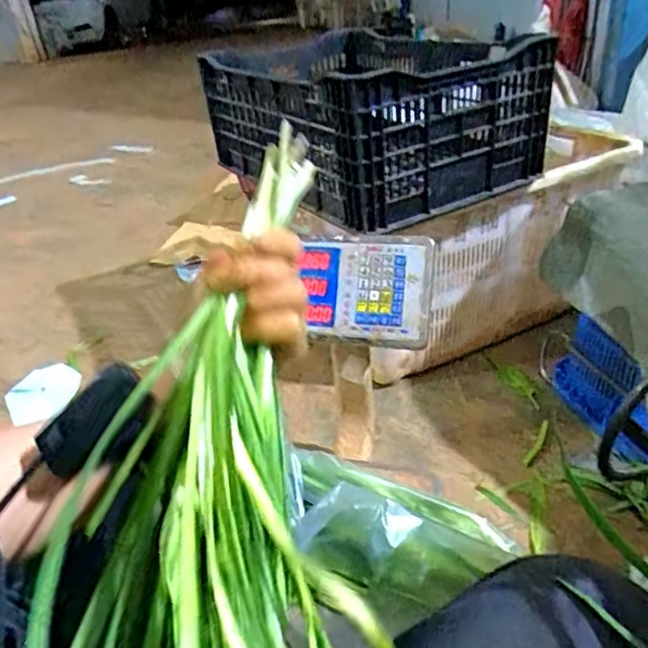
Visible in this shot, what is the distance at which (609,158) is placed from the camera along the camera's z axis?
4.010ft

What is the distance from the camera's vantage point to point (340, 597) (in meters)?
0.253

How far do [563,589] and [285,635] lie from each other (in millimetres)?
139

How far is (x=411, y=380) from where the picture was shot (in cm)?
112.3

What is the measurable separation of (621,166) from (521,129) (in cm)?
41.1

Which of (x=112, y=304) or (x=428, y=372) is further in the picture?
(x=112, y=304)

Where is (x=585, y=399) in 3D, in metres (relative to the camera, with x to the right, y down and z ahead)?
(0.469, 0.136, 1.037)

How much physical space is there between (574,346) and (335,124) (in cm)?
59.0

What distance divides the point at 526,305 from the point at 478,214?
0.738 ft

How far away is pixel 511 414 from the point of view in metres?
1.070

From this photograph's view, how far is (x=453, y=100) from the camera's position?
1.093 meters

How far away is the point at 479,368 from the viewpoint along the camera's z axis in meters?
1.124

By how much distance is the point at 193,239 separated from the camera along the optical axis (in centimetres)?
192.2

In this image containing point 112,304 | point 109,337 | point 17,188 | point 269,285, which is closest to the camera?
point 269,285

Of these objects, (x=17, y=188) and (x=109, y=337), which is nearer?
(x=109, y=337)

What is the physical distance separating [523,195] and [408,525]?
0.769 m

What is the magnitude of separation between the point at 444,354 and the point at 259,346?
86.6 cm

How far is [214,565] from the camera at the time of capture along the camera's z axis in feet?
0.878

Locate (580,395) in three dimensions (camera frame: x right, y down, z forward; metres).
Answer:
(0.464, 0.130, 1.046)

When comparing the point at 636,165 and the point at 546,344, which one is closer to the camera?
the point at 546,344

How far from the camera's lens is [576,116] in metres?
1.753

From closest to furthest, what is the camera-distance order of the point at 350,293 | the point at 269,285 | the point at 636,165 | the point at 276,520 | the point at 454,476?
the point at 276,520, the point at 269,285, the point at 350,293, the point at 454,476, the point at 636,165

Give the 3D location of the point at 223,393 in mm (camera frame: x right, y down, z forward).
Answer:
(-54, 38, 313)
